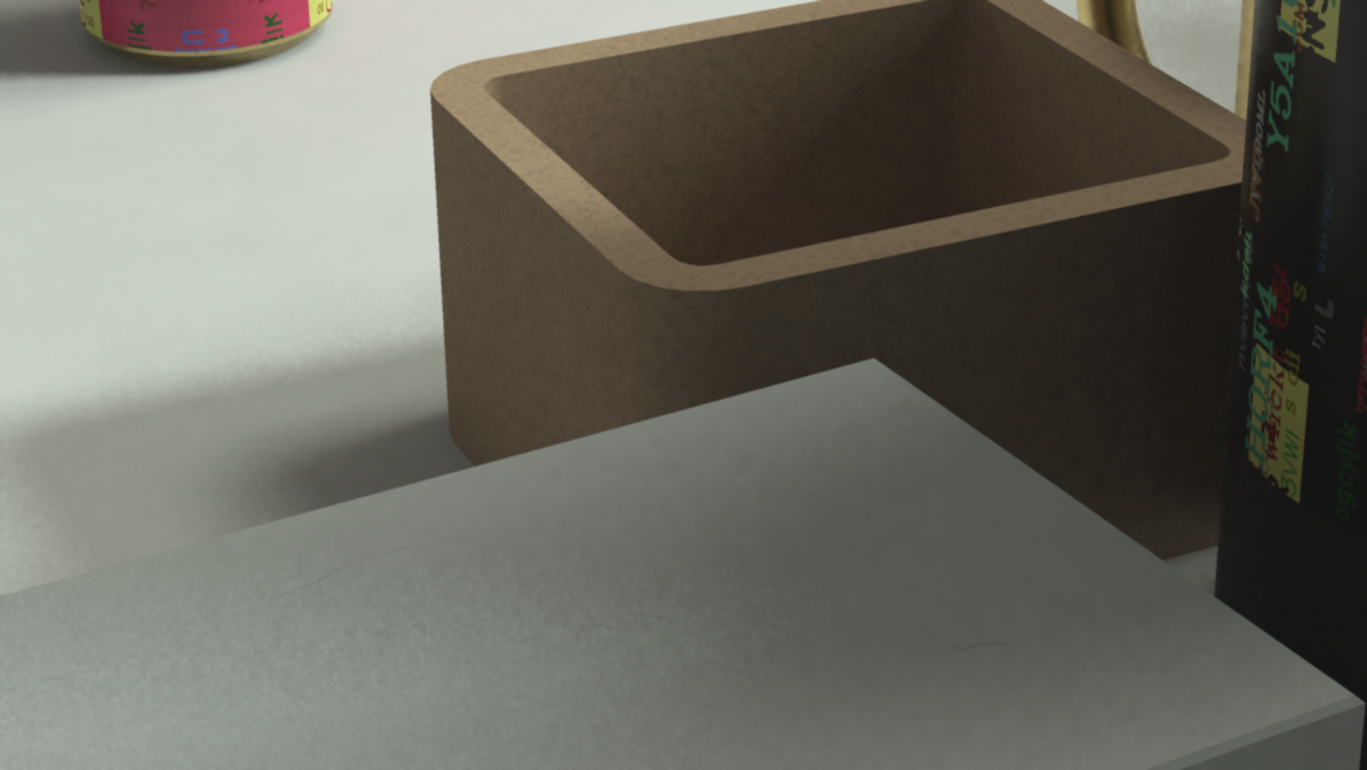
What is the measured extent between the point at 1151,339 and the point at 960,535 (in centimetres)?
9.2

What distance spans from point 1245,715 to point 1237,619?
0.76 inches

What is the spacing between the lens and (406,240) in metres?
0.56

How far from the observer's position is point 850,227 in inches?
20.25

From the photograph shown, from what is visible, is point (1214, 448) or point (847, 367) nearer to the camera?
point (847, 367)

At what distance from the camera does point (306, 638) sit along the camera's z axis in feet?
1.11

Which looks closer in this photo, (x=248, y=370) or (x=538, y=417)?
(x=538, y=417)

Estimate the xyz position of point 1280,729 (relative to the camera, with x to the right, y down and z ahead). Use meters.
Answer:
(0.061, 0.035, 0.321)

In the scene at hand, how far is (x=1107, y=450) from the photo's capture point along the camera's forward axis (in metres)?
0.44

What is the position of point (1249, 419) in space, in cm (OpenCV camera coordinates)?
(7.2, 0.4, 39.8)

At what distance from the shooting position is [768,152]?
50.2 centimetres

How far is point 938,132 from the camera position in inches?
20.24

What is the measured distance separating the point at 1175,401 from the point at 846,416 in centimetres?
7.9

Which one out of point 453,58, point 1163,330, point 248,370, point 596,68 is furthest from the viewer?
point 453,58

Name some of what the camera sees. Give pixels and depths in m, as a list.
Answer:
- bin (830, 153): 0.507 m

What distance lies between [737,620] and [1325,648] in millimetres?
90

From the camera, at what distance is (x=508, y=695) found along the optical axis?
0.33 meters

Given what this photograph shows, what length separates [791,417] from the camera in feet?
1.26
